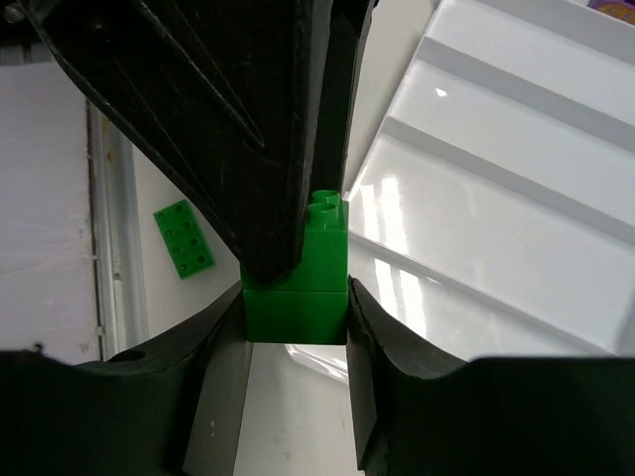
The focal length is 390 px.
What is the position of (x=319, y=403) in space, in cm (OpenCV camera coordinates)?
(0.2, 13.4, 32.6)

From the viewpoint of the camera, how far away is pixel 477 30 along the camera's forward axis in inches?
14.27

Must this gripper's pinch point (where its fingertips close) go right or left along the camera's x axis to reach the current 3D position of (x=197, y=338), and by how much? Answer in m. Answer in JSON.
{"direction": "left", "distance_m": 0.021}

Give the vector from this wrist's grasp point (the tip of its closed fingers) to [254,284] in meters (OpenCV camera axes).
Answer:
(-0.013, -0.004, -0.032)

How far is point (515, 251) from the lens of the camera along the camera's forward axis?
336mm

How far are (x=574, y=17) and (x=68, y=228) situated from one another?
0.487m

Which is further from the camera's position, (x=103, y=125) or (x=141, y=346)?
(x=103, y=125)

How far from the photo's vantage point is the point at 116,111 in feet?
0.289

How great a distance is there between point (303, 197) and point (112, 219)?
0.309 meters

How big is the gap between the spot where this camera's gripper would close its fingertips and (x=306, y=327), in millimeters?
29

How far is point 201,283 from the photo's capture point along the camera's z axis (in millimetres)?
339

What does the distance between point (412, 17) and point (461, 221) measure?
0.201m

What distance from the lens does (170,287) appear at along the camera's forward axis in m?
0.339

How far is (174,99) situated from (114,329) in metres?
0.303

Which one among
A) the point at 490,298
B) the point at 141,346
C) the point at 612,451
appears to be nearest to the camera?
the point at 612,451

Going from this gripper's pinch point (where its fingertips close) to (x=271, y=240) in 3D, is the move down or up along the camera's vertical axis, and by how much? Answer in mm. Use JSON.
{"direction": "up", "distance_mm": 17}

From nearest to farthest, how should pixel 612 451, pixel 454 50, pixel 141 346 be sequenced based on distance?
pixel 612 451, pixel 141 346, pixel 454 50

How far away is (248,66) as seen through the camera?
0.281ft

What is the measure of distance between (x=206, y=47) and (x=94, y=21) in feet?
0.084

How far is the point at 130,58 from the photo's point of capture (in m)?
0.089

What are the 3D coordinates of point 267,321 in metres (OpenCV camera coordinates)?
(-0.016, 0.024, 0.122)

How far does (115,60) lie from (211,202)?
0.128 ft

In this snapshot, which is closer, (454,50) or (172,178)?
(172,178)

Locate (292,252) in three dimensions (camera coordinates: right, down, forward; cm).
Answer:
(-0.7, 0.2, 10.5)

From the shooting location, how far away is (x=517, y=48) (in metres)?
0.360

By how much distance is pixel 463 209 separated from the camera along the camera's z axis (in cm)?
34.1
